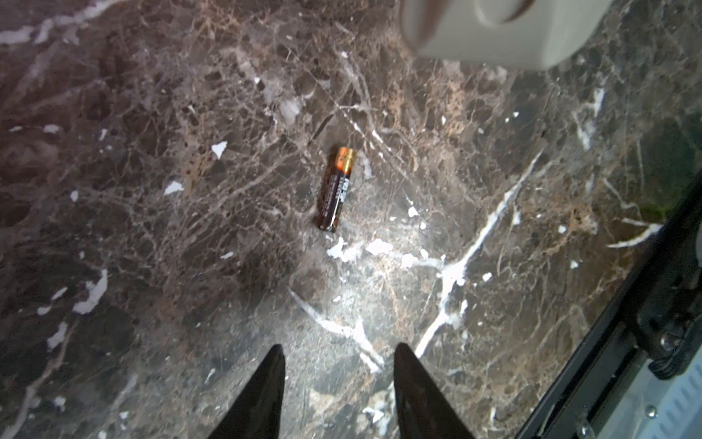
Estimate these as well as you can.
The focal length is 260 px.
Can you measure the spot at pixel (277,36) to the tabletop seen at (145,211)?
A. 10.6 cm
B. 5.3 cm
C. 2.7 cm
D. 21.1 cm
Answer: A
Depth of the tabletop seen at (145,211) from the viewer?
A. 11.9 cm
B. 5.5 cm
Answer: A
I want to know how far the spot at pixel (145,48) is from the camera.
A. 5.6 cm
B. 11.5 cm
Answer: B
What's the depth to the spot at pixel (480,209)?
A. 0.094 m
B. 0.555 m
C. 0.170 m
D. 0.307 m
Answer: C
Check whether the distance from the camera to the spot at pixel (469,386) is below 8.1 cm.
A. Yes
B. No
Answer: B
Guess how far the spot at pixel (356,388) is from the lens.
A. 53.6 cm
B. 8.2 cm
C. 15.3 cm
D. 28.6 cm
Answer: C
